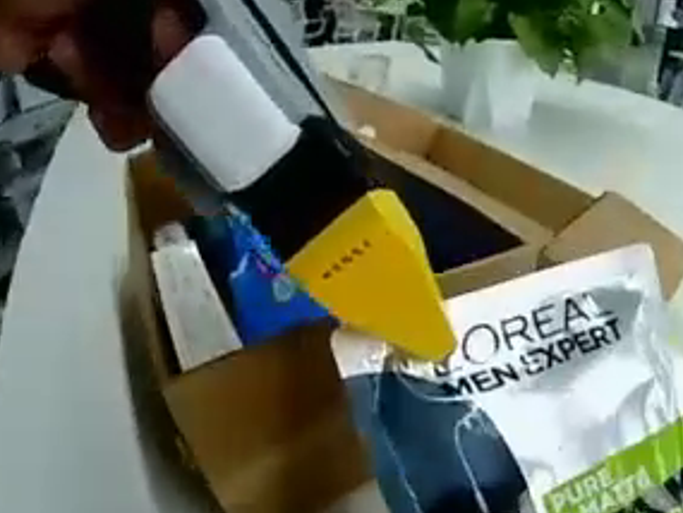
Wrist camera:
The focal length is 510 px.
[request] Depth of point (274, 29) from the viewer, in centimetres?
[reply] 13.3cm
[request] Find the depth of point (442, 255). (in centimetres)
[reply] 25.7cm
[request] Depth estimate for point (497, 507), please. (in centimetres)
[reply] 11.5cm
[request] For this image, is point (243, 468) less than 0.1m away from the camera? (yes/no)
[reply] no
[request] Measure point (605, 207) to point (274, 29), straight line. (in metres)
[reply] 0.143m
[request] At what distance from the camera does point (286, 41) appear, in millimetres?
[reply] 138mm
